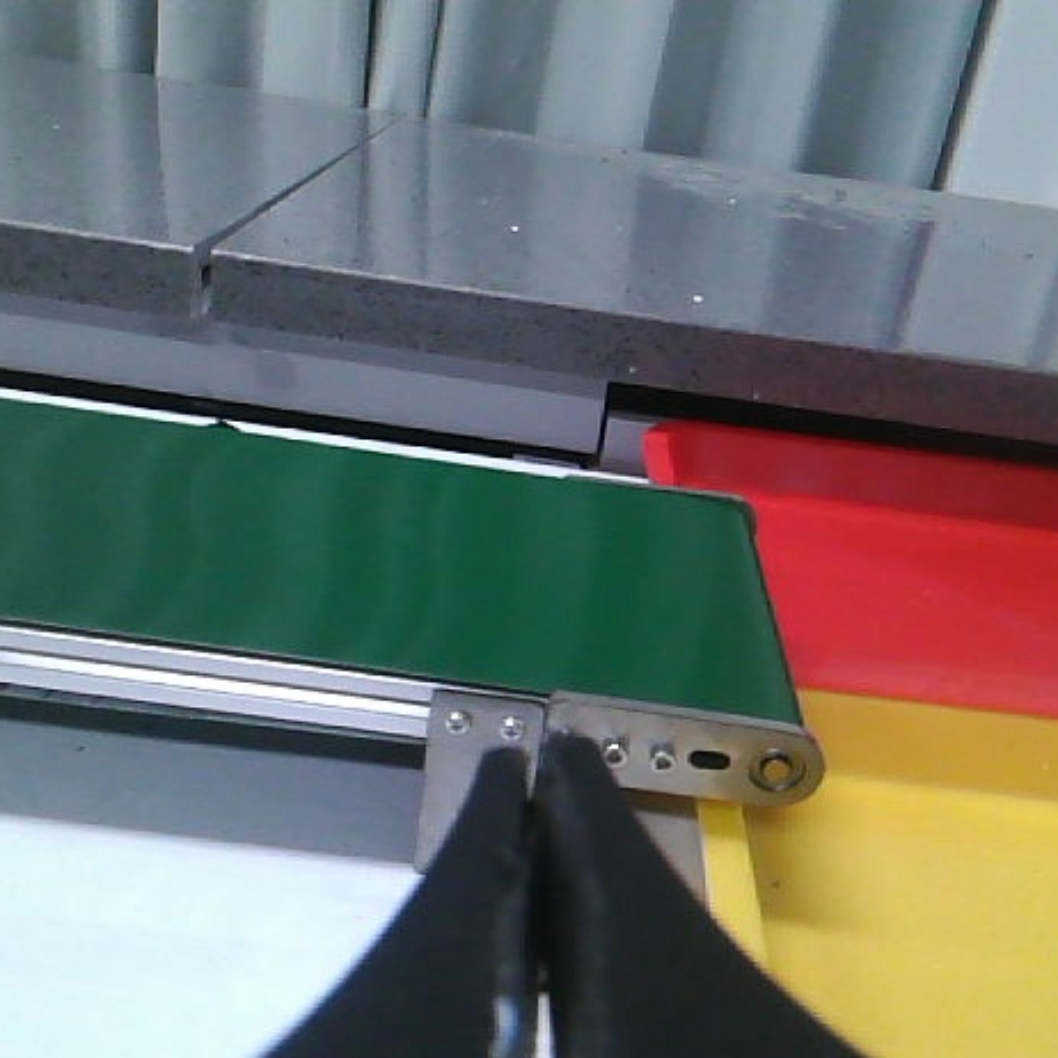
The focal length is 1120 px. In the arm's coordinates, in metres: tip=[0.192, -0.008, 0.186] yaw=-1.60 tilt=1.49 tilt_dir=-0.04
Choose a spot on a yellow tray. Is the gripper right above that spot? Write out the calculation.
Yellow tray: pixel (1020, 905)
Going straight down, the gripper lands: below the picture
Error right in the picture: about 0.171 m
Error up in the picture: about 0.187 m
Picture right, in the arm's axes = (cos(yaw), sin(yaw)) = (cos(-1.60), sin(-1.60)) = (-0.029, -1.000)
Picture up, in the arm's axes = (-sin(yaw), cos(yaw)) = (1.000, -0.029)
Move = error right * picture right + error up * picture up = 0.171 * (-0.029, -1.000) + 0.187 * (1.000, -0.029) = (0.182, -0.176) m
New position = tip + move = (0.192, -0.008) + (0.182, -0.176) = (0.374, -0.184) m
Length of the move = sqrt(0.182^2 + (-0.176)^2) = 0.253 m
Lined up (within 0.02 m)? 0.253 >= 0.02, so no
